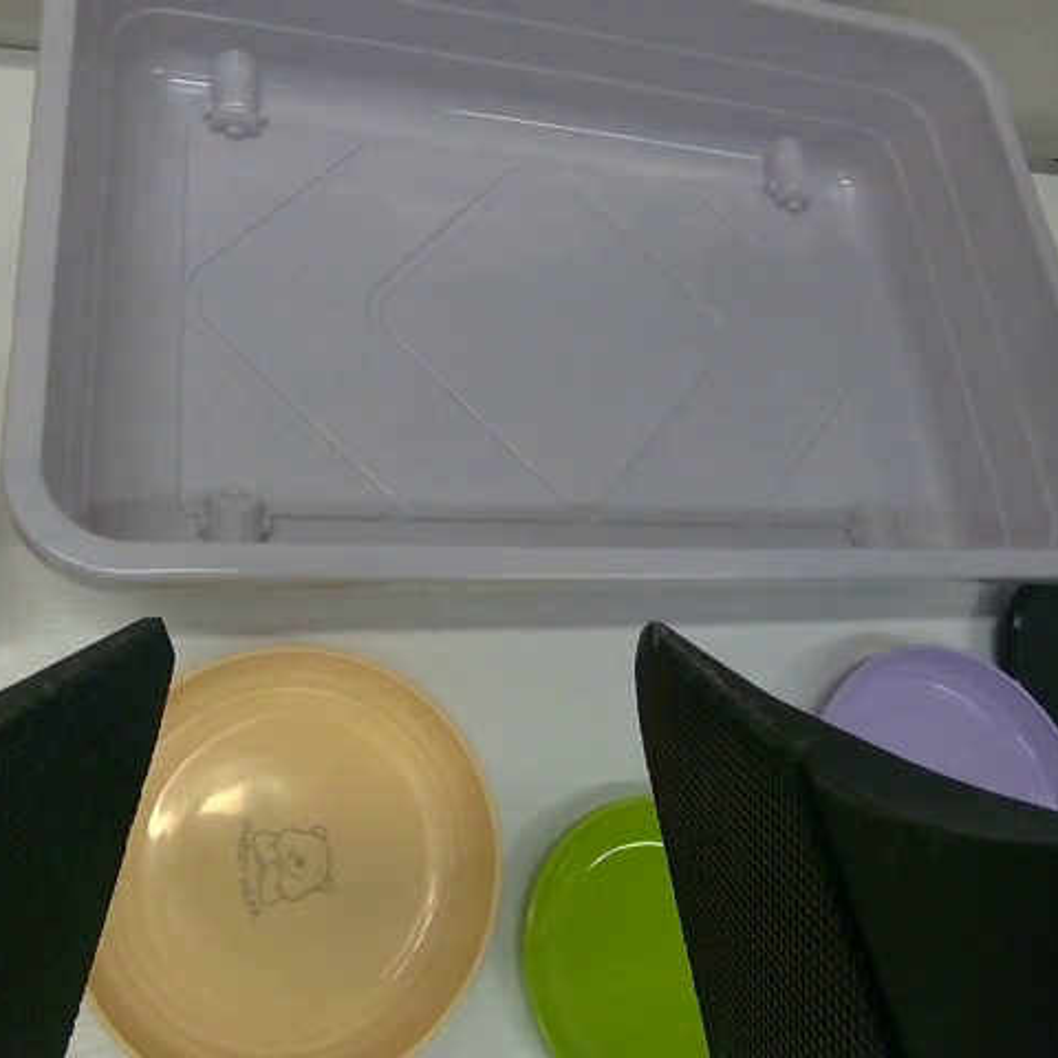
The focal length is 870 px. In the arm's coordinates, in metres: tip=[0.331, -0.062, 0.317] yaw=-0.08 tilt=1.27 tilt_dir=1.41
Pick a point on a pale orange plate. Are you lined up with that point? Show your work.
Pale orange plate: pixel (303, 909)
Spot straight below the gripper: (258, 792)
Gap right in the image: about 0.025 m
Gap up in the image: about -0.052 m
Image right, in the arm's axes = (cos(yaw), sin(yaw)) = (cos(-0.08), sin(-0.08)) = (0.997, -0.080)
Image up, in the arm's axes = (-sin(yaw), cos(yaw)) = (0.080, 0.997)
Move = gap right * image right + gap up * image up = 0.025 * (0.997, -0.080) + (-0.052) * (0.080, 0.997) = (0.021, -0.054) m
Goal = tip + move = (0.331, -0.062) + (0.021, -0.054) = (0.352, -0.116) m
Distance to move = sqrt(0.021^2 + (-0.054)^2) = 0.058 m
Lined up (within 0.02 m)? 0.058 >= 0.02, so no
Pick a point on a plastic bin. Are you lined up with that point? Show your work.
Plastic bin: pixel (499, 287)
Spot straight below the gripper: (258, 792)
Gap right in the image: about 0.125 m
Gap up in the image: about 0.313 m
Image right, in the arm's axes = (cos(yaw), sin(yaw)) = (cos(-0.08), sin(-0.08)) = (0.997, -0.080)
Image up, in the arm's axes = (-sin(yaw), cos(yaw)) = (0.080, 0.997)
Move = gap right * image right + gap up * image up = 0.125 * (0.997, -0.080) + 0.313 * (0.080, 0.997) = (0.150, 0.302) m
Goal = tip + move = (0.331, -0.062) + (0.150, 0.302) = (0.481, 0.240) m
Distance to move = sqrt(0.150^2 + 0.302^2) = 0.337 m
Lined up (within 0.02 m)? 0.337 >= 0.02, so no
